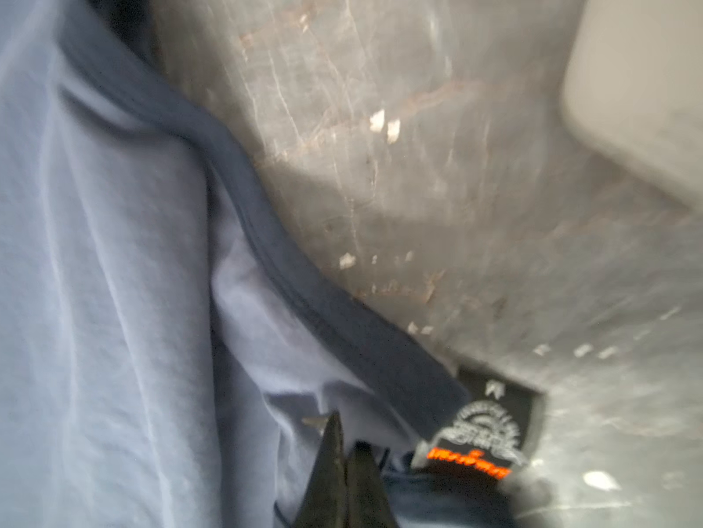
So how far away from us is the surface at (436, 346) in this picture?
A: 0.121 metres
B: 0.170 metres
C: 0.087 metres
A
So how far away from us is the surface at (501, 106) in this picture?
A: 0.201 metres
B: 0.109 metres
B
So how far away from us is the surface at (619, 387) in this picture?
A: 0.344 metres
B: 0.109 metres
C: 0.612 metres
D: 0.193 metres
B
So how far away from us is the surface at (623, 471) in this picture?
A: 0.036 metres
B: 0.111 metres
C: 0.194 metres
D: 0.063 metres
B
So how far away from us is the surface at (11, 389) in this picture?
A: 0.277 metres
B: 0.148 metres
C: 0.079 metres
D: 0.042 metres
B
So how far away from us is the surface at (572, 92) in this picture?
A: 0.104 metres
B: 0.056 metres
A
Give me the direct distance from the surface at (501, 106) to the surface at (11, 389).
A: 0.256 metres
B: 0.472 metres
A
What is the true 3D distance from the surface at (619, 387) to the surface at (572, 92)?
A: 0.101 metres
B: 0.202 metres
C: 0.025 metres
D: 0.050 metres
A
